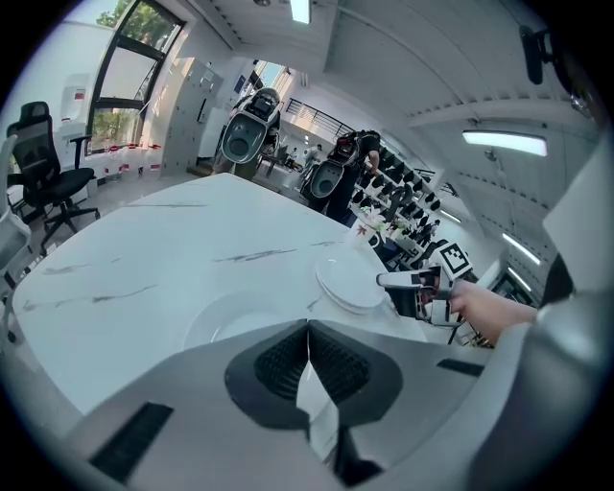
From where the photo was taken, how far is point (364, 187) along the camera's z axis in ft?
7.893

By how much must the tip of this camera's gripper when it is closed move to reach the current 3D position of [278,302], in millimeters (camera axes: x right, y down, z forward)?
(-46, 23, 81)

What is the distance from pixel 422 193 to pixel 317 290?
135.95 inches

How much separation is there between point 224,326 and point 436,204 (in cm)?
372.0

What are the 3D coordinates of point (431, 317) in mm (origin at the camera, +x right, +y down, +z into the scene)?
(229, 130, 200)

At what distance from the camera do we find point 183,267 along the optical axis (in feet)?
0.516

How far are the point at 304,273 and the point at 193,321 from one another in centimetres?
19.2

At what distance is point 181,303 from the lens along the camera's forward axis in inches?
4.89

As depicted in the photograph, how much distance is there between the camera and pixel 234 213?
32.2cm

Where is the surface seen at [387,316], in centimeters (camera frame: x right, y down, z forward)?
(17.5, 15.1, 27.1)

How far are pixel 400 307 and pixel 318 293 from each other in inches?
7.47

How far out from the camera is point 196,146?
2.064 metres

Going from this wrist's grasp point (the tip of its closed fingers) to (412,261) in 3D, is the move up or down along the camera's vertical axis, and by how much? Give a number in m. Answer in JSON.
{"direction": "down", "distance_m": 0.182}

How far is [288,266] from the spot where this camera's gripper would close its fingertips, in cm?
16.0

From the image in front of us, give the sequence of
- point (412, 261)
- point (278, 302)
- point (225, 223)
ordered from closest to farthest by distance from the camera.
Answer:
point (278, 302), point (225, 223), point (412, 261)

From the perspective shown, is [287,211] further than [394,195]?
No

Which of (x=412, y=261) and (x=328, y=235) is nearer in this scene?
(x=328, y=235)

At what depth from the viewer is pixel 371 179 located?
2.347 meters

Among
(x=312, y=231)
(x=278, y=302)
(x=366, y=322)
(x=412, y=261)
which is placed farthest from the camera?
(x=412, y=261)

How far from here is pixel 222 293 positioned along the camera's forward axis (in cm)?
16.1

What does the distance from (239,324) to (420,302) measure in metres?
0.320

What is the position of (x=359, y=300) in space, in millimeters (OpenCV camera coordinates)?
(105, 106, 268)

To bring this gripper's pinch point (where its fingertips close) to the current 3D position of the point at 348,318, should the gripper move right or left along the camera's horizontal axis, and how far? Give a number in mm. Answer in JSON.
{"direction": "right", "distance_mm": 63}

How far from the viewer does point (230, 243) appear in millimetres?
239

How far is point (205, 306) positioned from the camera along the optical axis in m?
0.138

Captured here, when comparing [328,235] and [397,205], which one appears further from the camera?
[397,205]

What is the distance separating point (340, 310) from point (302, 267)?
0.350 feet
